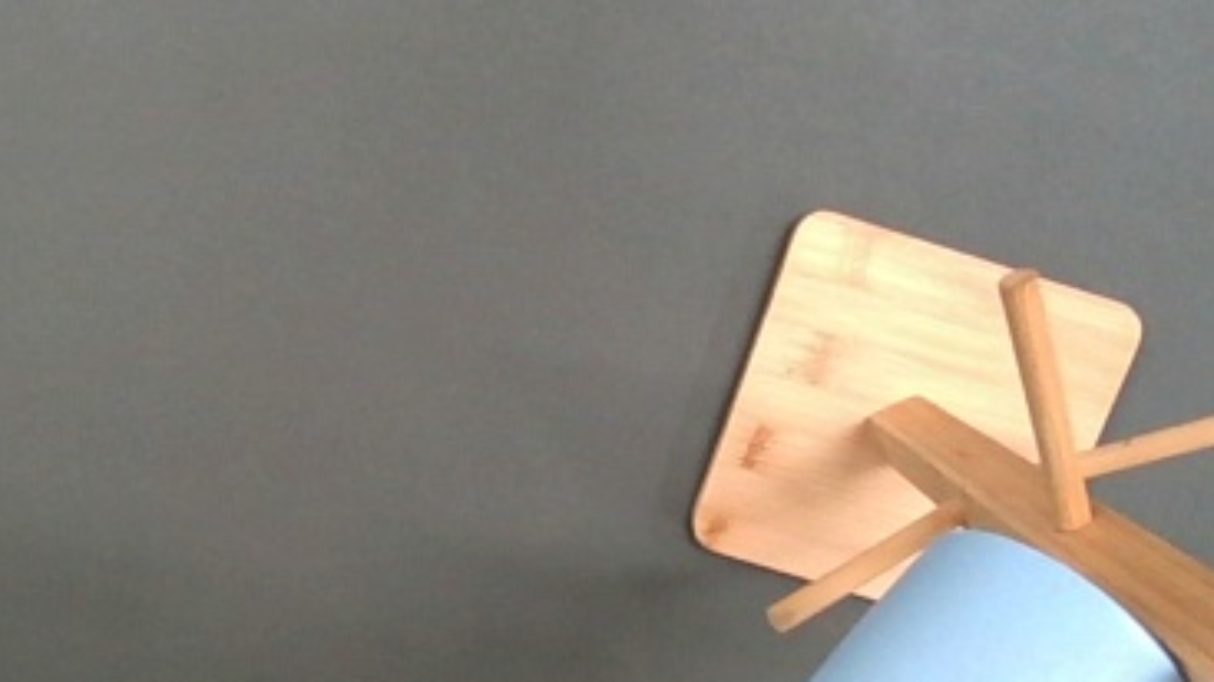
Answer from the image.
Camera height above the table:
23.2 in.
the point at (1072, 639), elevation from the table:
12.4 in.
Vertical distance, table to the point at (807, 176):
0.0 in.
